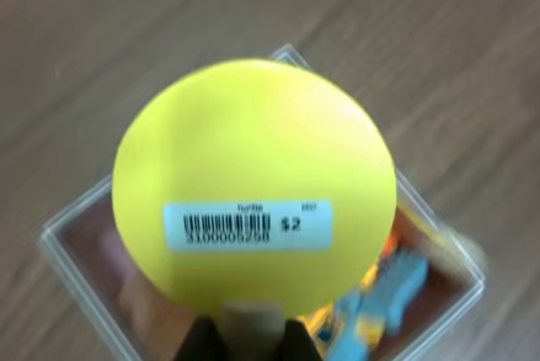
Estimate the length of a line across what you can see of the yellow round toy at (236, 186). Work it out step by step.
True size ≈ 5.8 cm
Edge pixels: (112, 185), (395, 189)
Apparent size = √((395 - 112)² + (189 - 185)²) = 283 px
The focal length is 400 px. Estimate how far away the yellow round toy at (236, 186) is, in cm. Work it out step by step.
Distance from the camera = focal length · true size / apparent size = 400 · 5.8 / 283 = 8.2 cm
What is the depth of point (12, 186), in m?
0.332
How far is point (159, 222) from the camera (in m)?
0.082
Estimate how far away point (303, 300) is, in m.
0.084
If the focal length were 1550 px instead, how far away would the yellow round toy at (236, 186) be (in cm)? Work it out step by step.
Distance from the camera = focal length · true size / apparent size = 1550 · 5.8 / 283 = 31.8 cm
